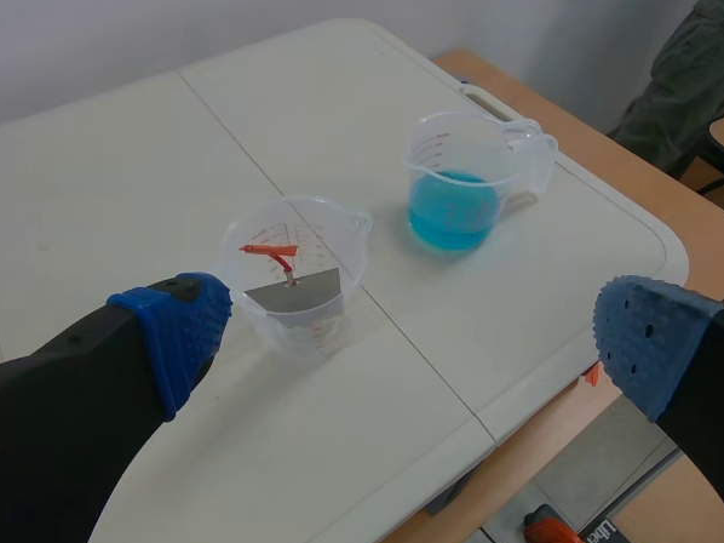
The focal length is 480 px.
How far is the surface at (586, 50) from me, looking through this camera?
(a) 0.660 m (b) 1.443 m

(b) 1.443 m

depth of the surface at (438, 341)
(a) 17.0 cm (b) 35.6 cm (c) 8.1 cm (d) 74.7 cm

(b) 35.6 cm

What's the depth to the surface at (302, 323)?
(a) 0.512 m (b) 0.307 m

(b) 0.307 m

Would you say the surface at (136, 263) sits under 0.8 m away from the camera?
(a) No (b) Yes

(b) Yes

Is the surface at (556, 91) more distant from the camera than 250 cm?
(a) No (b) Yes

(a) No

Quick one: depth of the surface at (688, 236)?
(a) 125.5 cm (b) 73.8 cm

(b) 73.8 cm

